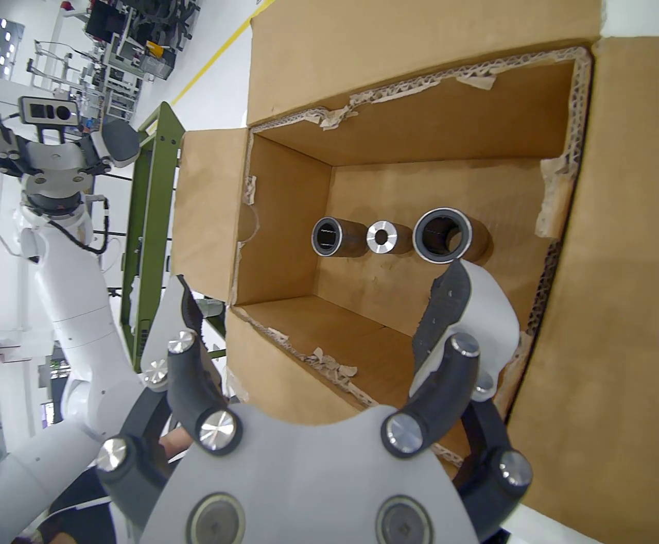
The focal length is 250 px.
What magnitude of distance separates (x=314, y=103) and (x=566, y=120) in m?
0.19

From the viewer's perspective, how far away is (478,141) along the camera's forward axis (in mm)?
210

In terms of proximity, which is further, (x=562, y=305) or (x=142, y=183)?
(x=142, y=183)

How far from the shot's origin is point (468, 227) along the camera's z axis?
0.20m

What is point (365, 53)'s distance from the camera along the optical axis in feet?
0.55

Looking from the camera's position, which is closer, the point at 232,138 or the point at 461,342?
the point at 461,342

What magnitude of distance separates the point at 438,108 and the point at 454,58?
0.04 m

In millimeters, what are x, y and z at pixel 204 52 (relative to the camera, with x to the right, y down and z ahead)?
(-1314, -2384, 2632)

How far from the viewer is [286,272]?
14.64 inches

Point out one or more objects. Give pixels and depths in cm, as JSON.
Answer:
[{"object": "open box", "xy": [412, 63], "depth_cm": 14.5}, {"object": "largest metal sleeve", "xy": [443, 241], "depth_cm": 26.0}]

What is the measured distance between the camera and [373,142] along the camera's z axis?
26.2 cm

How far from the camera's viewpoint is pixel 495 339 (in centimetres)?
7.3

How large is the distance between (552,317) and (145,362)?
17.0 cm

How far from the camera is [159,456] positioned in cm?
6.6

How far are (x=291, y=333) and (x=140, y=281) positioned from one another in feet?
1.77

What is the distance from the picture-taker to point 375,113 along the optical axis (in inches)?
7.71

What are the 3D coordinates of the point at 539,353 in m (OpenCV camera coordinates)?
(0.105, 0.043, 0.109)

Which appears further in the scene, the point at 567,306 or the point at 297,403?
the point at 297,403
